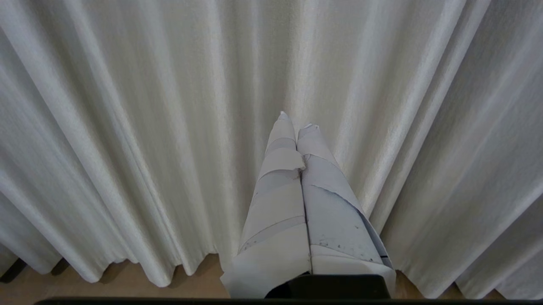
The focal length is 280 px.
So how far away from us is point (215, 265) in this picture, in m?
Roughly 1.199 metres from the viewpoint.
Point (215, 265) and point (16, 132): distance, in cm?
Somewhere around 83.5 centimetres.
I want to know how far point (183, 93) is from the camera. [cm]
That's 63.2 centimetres.
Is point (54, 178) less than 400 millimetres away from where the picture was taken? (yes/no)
no
